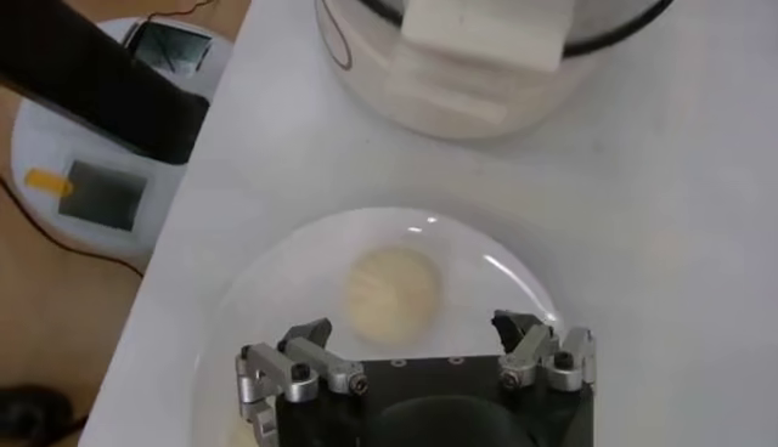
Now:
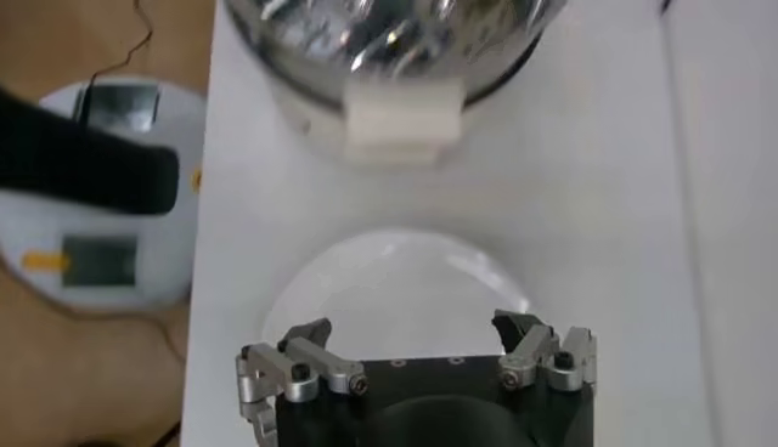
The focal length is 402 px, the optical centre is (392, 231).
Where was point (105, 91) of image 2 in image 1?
[159, 31]
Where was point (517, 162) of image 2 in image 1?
[588, 173]
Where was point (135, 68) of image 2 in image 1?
[197, 20]
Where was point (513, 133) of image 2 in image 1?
[590, 138]
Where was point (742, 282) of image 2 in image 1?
out of view
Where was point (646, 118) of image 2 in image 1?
[755, 160]
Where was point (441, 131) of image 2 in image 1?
[533, 58]
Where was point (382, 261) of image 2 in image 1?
[401, 246]
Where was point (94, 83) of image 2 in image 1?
[150, 20]
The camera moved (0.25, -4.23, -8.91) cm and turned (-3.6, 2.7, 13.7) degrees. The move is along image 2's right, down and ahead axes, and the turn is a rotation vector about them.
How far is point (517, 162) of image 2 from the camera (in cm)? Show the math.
In image 1: (588, 173)
Lens distortion: small
Corrected for the turn = (588, 173) rotated by (3.6, -2.7, -13.7) degrees = (546, 106)
Shift in y = 106 − 162 = -56 px
Pixels from centre = 106 − 231 = -125 px
Depth = (focal length × move down − pixels from centre × move ahead) / shift = (402 × (-4.23) − (-125) × (-8.91)) / (-56) = (-1700.46 − 1113.75) / (-56) = -2814.21 / (-56) = 50.3 cm
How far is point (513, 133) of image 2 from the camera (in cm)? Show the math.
In image 1: (590, 138)
Lens distortion: small
Corrected for the turn = (590, 138) rotated by (3.6, -2.7, -13.7) degrees = (540, 71)
Shift in y = 71 − 133 = -62 px
Pixels from centre = 71 − 231 = -160 px
Depth = (focal length × move down − pixels from centre × move ahead) / shift = (402 × (-4.23) − (-160) × (-8.91)) / (-62) = (-1700.46 − 1425.6) / (-62) = -3126.06 / (-62) = 50.4 cm
